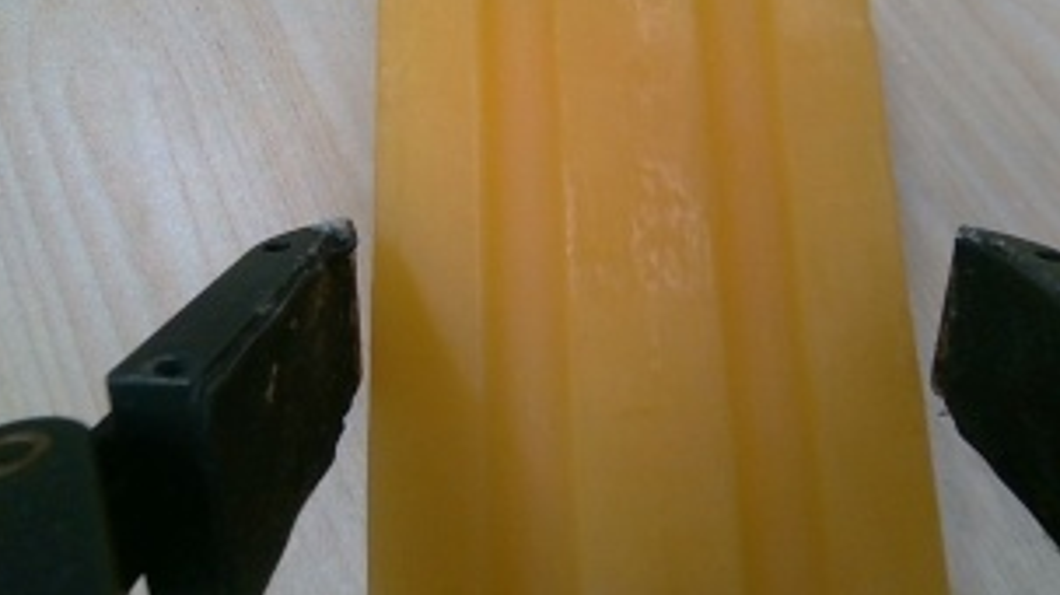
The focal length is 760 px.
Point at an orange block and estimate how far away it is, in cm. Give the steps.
Location: (645, 274)
Opposite edges: (376, 269), (904, 269)
Span in pixels = 904 - 376 = 528 px
True span: about 6.9 cm
Depth = focal length * true span / span in pixels = 760 * 6.9 / 528 = 9.9 cm
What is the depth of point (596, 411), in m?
0.10
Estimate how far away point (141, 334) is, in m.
0.13
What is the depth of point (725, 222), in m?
0.11
